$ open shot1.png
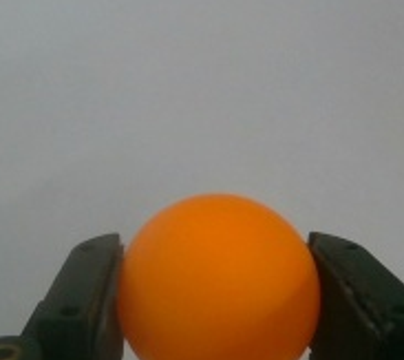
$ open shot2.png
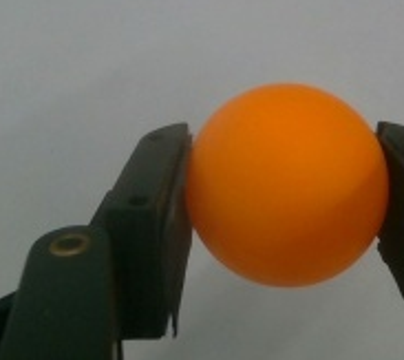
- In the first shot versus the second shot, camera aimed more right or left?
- Right
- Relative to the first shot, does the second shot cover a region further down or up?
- Down
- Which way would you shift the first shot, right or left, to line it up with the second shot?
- Right
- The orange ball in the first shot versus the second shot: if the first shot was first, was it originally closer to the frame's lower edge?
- Yes
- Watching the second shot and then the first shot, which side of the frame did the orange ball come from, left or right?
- Right
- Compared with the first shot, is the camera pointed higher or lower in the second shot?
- Lower
